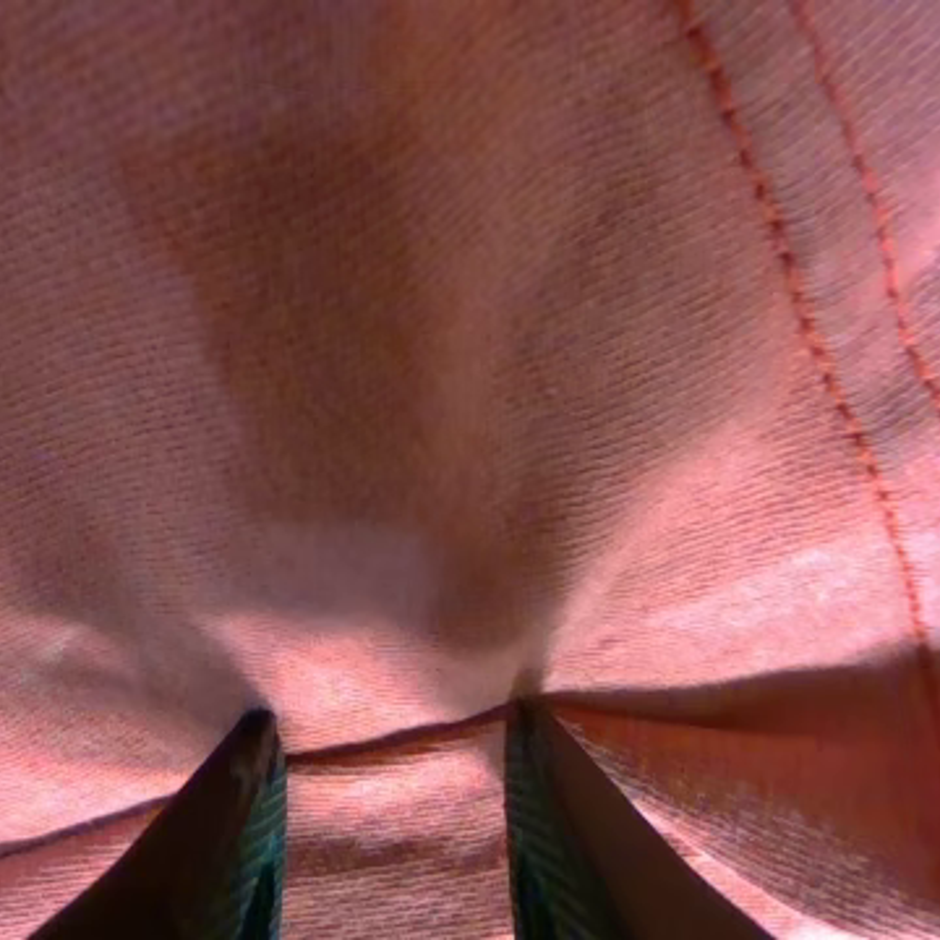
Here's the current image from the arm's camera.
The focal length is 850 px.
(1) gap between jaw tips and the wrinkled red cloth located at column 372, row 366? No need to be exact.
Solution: 0.05 m
